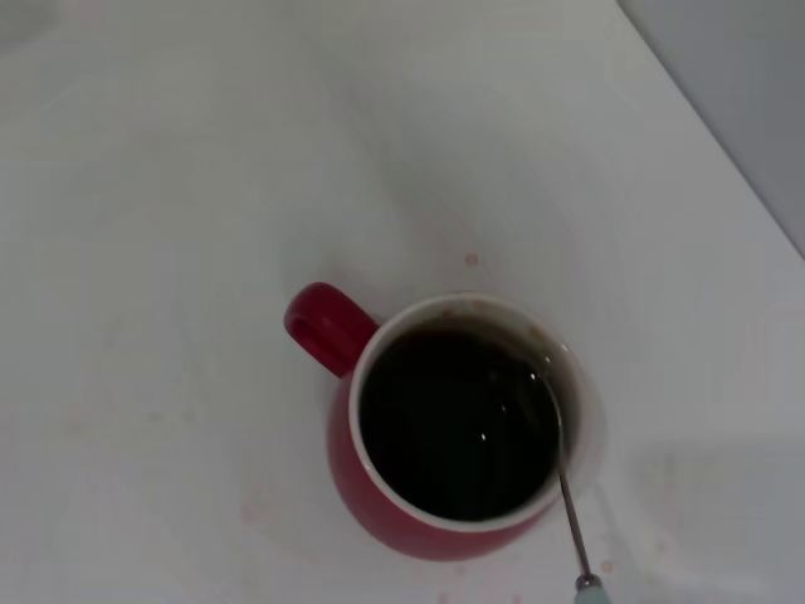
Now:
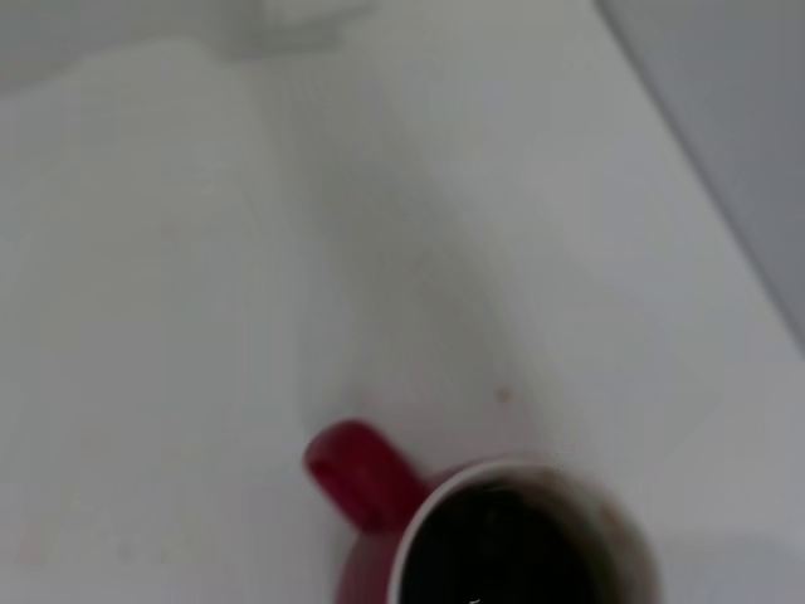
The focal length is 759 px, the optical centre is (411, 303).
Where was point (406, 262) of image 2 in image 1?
[370, 147]
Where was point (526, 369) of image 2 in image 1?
[486, 232]
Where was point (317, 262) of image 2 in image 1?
[288, 156]
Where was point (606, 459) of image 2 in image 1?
[564, 304]
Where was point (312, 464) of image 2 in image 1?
[292, 325]
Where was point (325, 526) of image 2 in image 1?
[316, 381]
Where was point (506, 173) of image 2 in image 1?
[457, 53]
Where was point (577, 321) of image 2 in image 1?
[533, 184]
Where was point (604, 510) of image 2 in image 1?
[530, 329]
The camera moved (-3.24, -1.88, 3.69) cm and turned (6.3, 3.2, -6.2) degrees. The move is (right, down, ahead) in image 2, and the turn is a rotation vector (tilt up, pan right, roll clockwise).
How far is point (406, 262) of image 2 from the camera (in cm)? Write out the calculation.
In image 1: (370, 147)
Lens distortion: small
With the camera's turn undone = (370, 147) rotated by (-6.3, -3.2, 6.2) degrees = (341, 226)
Disparity in x = 341 − 406 = -65 px
Pixels from centre = 341 − 411 = -70 px
Depth = (focal length × move right − pixels from centre × move ahead) ÷ disparity = (759 × (-3.24) − (-70) × 3.69) ÷ (-65) = (-2459.16 − (-258.3)) ÷ (-65) = -2200.86 ÷ (-65) = 33.9 cm
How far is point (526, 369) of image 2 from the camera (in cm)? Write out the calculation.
In image 1: (486, 232)
Lens distortion: small
With the camera's turn undone = (486, 232) rotated by (-6.3, -3.2, 6.2) degrees = (446, 322)
Disparity in x = 446 − 526 = -80 px
Pixels from centre = 446 − 411 = 35 px
Depth = (focal length × move right − pixels from centre × move ahead) ÷ disparity = (759 × (-3.24) − 35 × 3.69) ÷ (-80) = (-2459.16 − 129.15) ÷ (-80) = -2588.31 ÷ (-80) = 32.4 cm
